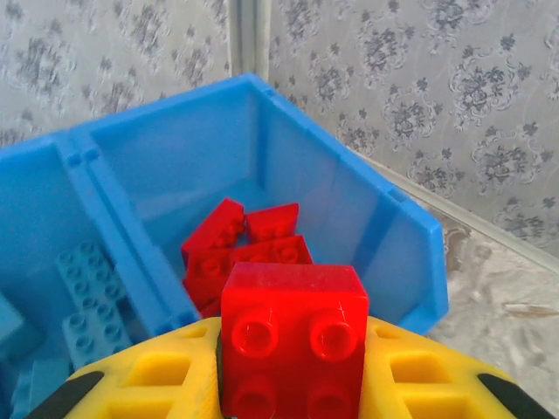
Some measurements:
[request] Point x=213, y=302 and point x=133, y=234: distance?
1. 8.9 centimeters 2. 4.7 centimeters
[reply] 1
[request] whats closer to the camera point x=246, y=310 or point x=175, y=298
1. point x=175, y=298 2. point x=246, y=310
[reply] 2
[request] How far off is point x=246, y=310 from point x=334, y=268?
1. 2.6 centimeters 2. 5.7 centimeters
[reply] 1
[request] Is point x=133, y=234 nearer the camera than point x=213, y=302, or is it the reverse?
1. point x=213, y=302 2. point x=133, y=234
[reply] 2
